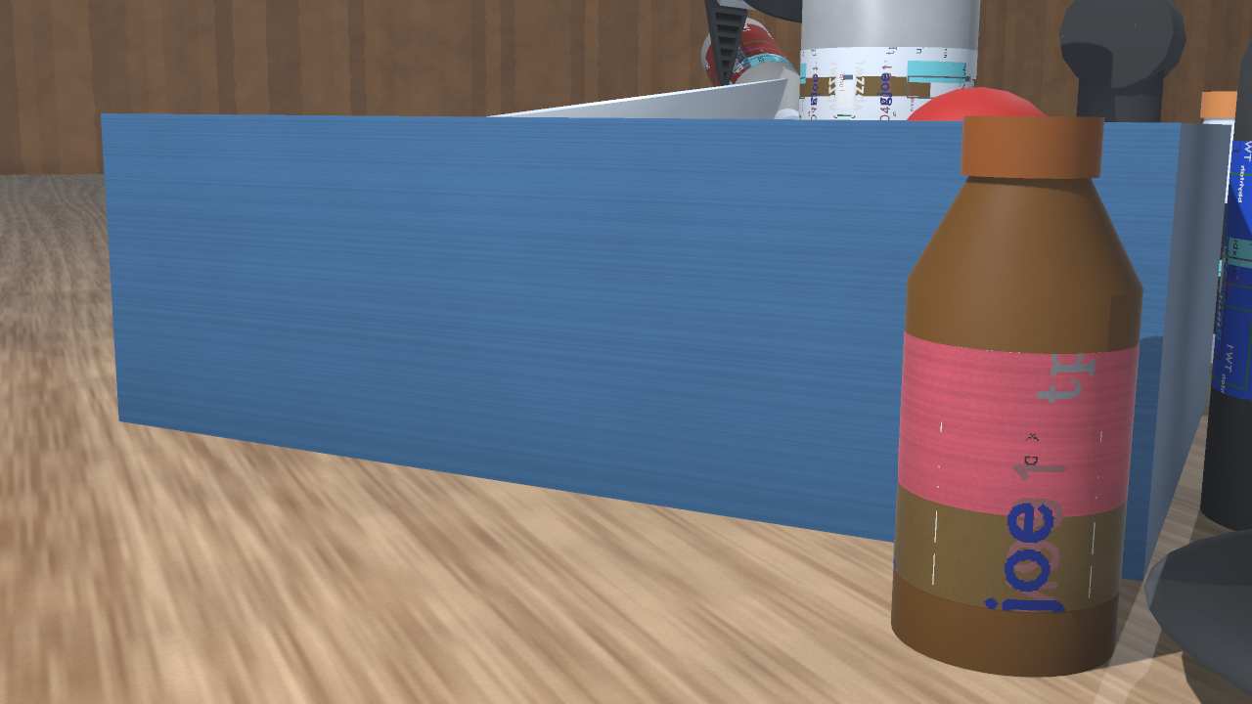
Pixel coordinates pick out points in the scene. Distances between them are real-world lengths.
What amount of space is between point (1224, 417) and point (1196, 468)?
0.074m

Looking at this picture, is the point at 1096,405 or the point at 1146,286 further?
the point at 1146,286

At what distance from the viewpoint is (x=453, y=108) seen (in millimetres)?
2993

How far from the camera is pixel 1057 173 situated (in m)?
0.277

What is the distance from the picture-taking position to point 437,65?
9.716ft

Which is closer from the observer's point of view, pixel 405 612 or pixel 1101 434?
pixel 1101 434

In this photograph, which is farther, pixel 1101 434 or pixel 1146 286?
pixel 1146 286

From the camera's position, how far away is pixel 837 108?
63.4 centimetres

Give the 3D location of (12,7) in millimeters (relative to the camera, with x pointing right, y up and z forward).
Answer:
(-1217, 684, 2584)

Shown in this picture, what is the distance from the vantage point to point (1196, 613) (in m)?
0.282

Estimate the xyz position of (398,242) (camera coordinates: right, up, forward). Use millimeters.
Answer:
(-77, 37, 441)

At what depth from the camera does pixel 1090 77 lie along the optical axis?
93.8 centimetres

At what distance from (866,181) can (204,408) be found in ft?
0.886

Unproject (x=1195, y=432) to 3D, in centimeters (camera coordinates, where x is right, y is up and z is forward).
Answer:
(22.4, -3.2, 51.3)

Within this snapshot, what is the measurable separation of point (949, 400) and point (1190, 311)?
180 millimetres

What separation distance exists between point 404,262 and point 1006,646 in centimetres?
24.1

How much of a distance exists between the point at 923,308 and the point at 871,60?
0.362m

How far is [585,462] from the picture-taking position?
0.420 meters

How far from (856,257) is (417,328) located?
15.6cm

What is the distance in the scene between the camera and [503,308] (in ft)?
1.395

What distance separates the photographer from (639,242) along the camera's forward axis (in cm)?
39.9

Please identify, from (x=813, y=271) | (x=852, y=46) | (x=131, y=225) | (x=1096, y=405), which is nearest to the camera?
(x=1096, y=405)

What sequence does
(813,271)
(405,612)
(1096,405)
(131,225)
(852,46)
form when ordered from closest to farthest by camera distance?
(1096,405) < (405,612) < (813,271) < (131,225) < (852,46)
